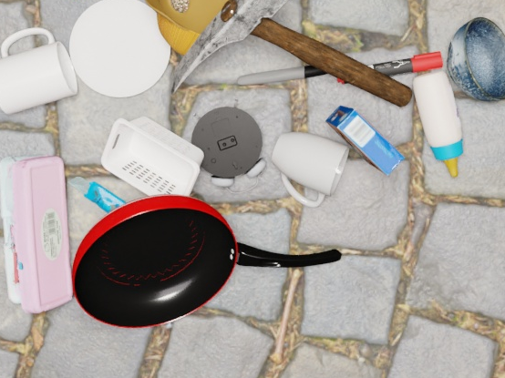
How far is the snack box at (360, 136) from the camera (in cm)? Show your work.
Endpoints: (334, 110), (395, 168)
Actual size ~ 10.8 cm
Size in the image = sqrt((395 - 334)**2 + (168 - 110)**2) = 84 px
Focal length ~ 840 px
Distance from the camera = focal length * actual size / size in the image = 840 * 10.8 / 84 = 108.0 cm
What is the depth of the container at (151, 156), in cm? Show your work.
Endpoints: (109, 134), (194, 185)
Actual size ~ 13.1 cm
Size in the image = sqrt((194 - 109)**2 + (185 - 134)**2) = 99 px
Distance from the camera = focal length * actual size / size in the image = 840 * 13.1 / 99 = 111.2 cm
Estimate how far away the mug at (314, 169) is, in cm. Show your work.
Endpoints: (271, 156), (339, 180)
Actual size ~ 9.8 cm
Size in the image = sqrt((339 - 271)**2 + (180 - 156)**2) = 72 px
Distance from the camera = focal length * actual size / size in the image = 840 * 9.8 / 72 = 114.3 cm
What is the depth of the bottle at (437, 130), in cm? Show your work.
Endpoints: (427, 72), (456, 177)
Actual size ~ 14.7 cm
Size in the image = sqrt((456 - 427)**2 + (177 - 72)**2) = 109 px
Distance from the camera = focal length * actual size / size in the image = 840 * 14.7 / 109 = 113.3 cm
